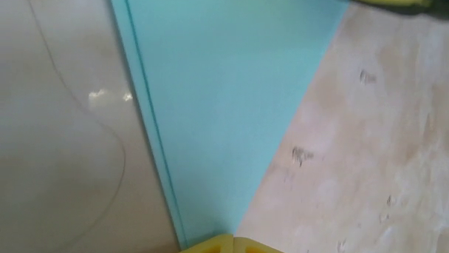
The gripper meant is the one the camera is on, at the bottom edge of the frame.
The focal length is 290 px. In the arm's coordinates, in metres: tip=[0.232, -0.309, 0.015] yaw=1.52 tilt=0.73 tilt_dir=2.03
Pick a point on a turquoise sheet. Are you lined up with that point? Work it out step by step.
Turquoise sheet: at (225, 42)
Spot straight below the gripper: (229, 248)
Offset right in the image ≈ -0.002 m
Offset up in the image ≈ 0.065 m
Image right, in the arm's axes = (cos(yaw), sin(yaw)) = (cos(1.52), sin(1.52)) = (0.051, 0.999)
Image up, in the arm's axes = (-sin(yaw), cos(yaw)) = (-0.999, 0.051)
Move = offset right × image right + offset up × image up = -0.002 × (0.051, 0.999) + 0.065 × (-0.999, 0.051) = (-0.065, 0.001) m
New position = tip + move = (0.232, -0.309) + (-0.065, 0.001) = (0.167, -0.308) m
Distance to move = √((-0.065)² + 0.001²) = 0.065 m
Lined up (within 0.02 m)? 0.065 ≥ 0.02, so no
